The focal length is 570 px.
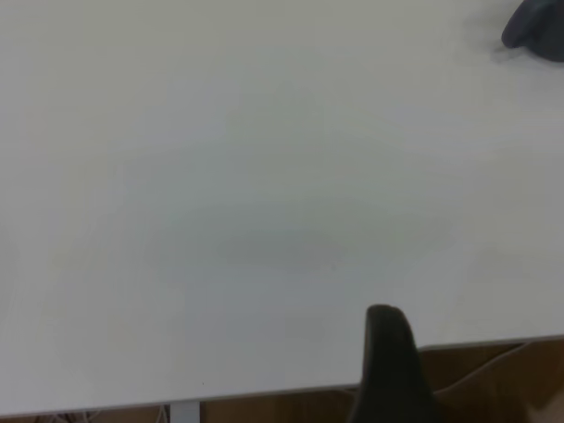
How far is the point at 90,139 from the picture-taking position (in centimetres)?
56.2

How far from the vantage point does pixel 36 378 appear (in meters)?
0.470

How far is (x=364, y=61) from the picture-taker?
0.591m

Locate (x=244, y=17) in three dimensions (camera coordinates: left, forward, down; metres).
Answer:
(0.040, 0.620, -0.211)

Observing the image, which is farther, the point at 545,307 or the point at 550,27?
the point at 550,27

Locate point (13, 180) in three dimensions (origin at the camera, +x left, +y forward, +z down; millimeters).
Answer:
(253, 546, -30)

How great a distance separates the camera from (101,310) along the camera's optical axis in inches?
19.32

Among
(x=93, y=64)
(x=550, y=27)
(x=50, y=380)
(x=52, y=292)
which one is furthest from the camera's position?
(x=93, y=64)

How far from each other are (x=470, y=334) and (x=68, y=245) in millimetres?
359

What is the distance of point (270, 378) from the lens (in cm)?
46.4

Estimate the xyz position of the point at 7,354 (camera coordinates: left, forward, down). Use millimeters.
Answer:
(227, 478, 119)

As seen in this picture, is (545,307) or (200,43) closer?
(545,307)

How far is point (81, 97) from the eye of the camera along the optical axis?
0.583 metres

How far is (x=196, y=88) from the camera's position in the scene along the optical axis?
1.914ft

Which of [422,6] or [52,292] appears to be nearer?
[52,292]

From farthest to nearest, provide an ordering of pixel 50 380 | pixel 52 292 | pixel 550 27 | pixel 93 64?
pixel 93 64, pixel 550 27, pixel 52 292, pixel 50 380

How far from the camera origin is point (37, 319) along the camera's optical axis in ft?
1.606

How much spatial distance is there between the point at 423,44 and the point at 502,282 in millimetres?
263

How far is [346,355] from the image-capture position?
0.334 ft

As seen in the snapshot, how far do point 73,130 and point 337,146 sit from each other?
10.24 inches

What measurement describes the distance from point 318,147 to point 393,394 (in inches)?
18.53

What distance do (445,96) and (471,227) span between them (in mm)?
142

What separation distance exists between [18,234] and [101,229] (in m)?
0.074
